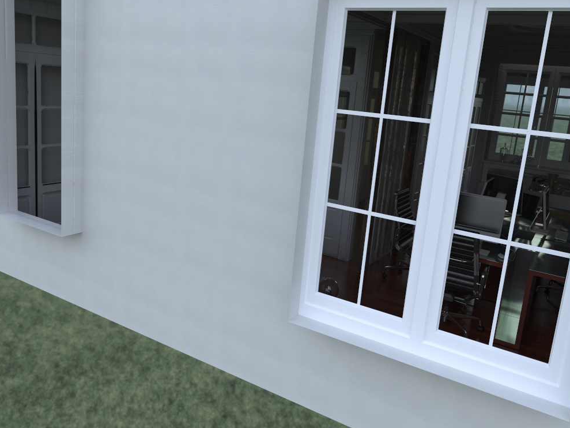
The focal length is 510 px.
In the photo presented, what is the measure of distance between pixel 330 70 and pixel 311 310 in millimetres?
1438

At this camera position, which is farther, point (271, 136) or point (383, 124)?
point (383, 124)

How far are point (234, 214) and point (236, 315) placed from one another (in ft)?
2.39

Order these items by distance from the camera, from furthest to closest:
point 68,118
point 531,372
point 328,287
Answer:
point 328,287
point 68,118
point 531,372

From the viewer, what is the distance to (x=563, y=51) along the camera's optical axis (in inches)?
274

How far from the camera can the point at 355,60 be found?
5862 millimetres

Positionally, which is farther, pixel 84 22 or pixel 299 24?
pixel 84 22

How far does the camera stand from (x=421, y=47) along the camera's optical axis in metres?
6.43

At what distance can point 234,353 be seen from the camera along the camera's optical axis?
3.73 m

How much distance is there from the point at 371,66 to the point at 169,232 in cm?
327

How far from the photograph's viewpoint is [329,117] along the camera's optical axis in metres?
2.89

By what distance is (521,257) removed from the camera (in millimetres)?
4928

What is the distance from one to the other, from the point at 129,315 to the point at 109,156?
1.32 metres

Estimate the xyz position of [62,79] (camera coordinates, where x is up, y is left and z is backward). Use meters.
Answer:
(1.05, 1.74, -3.93)

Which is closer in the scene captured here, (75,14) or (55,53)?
(75,14)

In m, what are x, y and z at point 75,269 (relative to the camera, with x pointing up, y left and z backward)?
(-0.49, 1.86, -4.54)

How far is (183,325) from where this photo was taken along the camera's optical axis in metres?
3.95

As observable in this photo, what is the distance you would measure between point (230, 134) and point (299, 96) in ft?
1.91

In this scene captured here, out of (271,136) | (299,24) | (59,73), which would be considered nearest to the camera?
(299,24)

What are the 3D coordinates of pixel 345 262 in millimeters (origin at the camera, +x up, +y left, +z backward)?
(-592, -747, -6347)

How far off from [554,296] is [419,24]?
3.46 m

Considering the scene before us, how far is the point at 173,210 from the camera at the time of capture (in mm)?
3810

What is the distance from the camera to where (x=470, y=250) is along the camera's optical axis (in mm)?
4319
